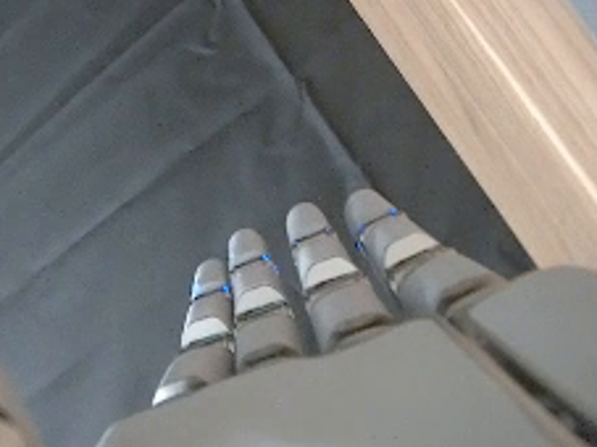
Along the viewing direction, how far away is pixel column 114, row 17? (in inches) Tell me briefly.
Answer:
Pixel column 114, row 17 lies at roughly 20.2 in from the camera.
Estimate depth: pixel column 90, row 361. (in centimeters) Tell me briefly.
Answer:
From where the picture was taken, pixel column 90, row 361 is about 52.2 cm away.
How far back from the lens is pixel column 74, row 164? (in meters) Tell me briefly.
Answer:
In this image, the depth of pixel column 74, row 164 is roughly 0.518 m.
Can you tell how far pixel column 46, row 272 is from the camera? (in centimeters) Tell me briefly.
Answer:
The camera sees pixel column 46, row 272 at a depth of 52.2 cm.
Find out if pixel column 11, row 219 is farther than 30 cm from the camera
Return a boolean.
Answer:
true
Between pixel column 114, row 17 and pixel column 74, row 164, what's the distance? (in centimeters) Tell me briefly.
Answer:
Measured in 3D, the distance from pixel column 114, row 17 to pixel column 74, row 164 is 13.0 cm.
